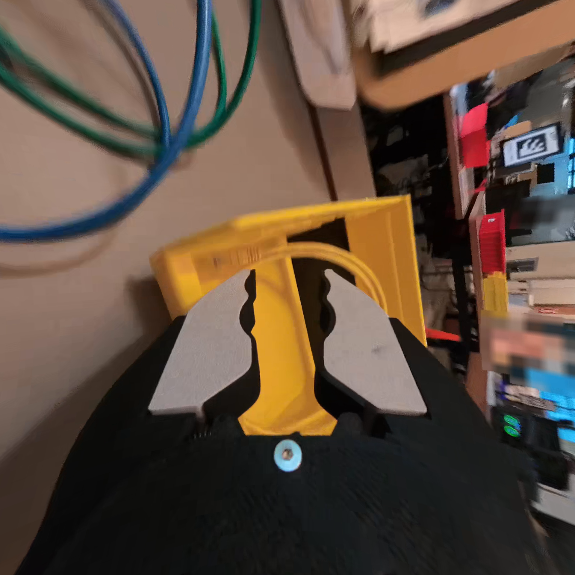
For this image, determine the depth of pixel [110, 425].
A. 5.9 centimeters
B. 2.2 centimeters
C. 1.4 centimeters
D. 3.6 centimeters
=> A.
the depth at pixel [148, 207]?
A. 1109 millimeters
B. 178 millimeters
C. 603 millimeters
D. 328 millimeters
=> B.
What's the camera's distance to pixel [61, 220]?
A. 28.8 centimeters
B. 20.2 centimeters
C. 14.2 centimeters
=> C.
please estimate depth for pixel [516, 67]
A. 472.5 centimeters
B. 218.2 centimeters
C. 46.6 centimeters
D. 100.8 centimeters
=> D.
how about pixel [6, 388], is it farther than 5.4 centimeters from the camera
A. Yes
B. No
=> A.
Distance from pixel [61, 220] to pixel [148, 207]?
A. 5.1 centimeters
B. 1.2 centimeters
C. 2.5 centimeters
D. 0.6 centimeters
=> A.
